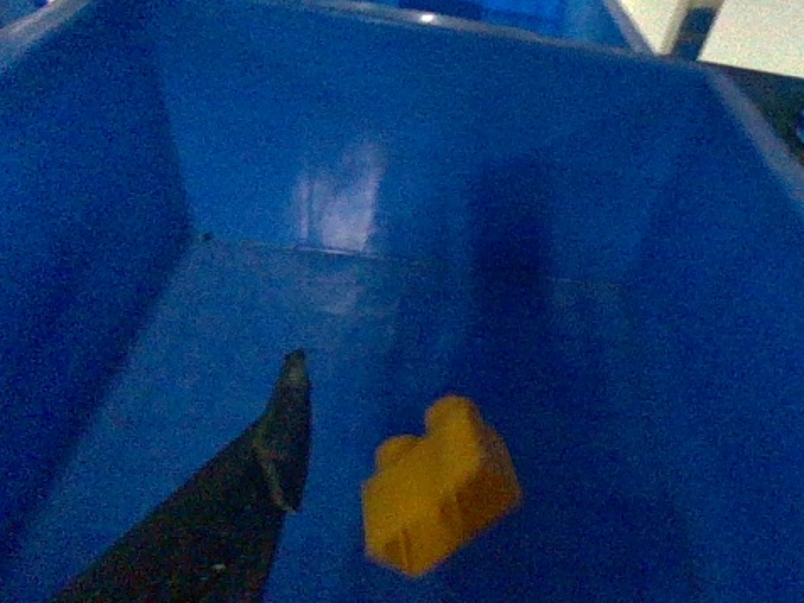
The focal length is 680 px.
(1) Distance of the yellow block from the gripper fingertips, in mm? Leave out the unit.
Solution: 185
